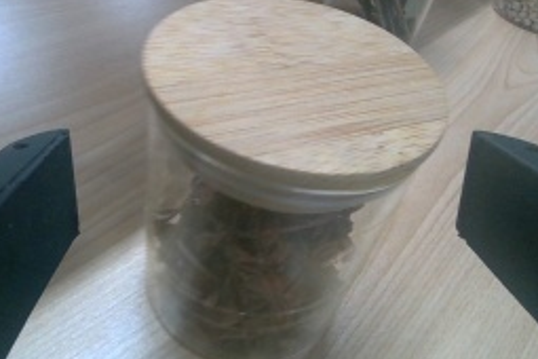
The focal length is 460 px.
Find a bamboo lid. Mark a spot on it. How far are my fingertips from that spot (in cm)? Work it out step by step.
Where the fingertips would meet: at (266, 153), depth ~ 11.4 cm
Bamboo lid: at (298, 98), depth ~ 9.5 cm
Forward = object depth - fingertip depth = 9.5 - 11.4 = -1.9 cm
Right of the fingertips ~ 0.5 cm
Down from the fingertips ~ -1.3 cm
Total distance = sqrt(forward**2 + right**2 + down**2) = sqrt((-1.9)**2 + 0.5**2 + (-1.3)**2) = 2.4 cm
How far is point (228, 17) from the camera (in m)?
0.117
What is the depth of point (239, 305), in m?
0.113
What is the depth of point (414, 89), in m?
0.103
